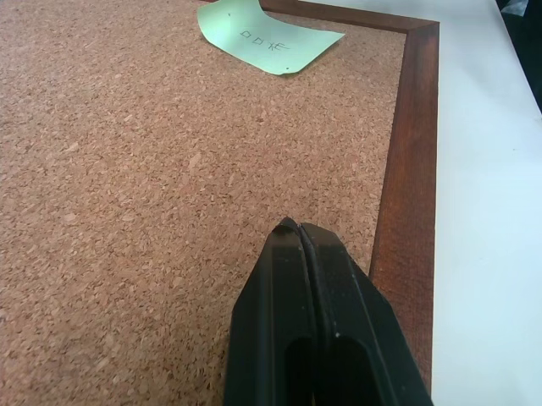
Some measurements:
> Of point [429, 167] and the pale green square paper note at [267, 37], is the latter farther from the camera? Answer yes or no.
Yes
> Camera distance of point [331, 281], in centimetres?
7.0 cm
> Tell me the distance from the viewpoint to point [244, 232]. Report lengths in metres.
0.107 m
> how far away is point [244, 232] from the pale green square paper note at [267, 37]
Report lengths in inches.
5.2 in
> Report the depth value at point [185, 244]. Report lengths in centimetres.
10.3 cm
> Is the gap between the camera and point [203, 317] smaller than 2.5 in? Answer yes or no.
No
